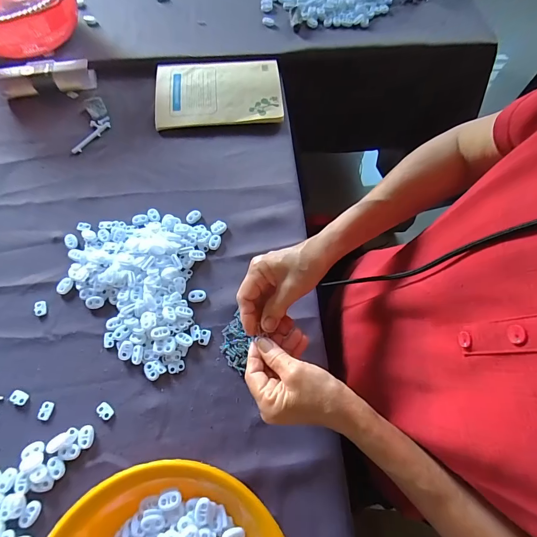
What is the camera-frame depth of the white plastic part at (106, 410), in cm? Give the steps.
Edge pixels: (98, 405), (111, 418)
True size across the view ≈ 2.1 cm
Size in the image = √((111 − 98)² + (418 − 405)²) = 18 px
Focal length ≈ 330 px
Distance = focal length × true size ÷ size in the image = 330 × 2.1 ÷ 18 = 38.5 cm
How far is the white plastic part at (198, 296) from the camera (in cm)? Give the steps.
Edge pixels: (187, 296), (206, 296)
True size across the view ≈ 2.4 cm
Size in the image = 206 − 187 = 19 px
Distance = focal length × true size ÷ size in the image = 330 × 2.4 ÷ 19 = 41.7 cm
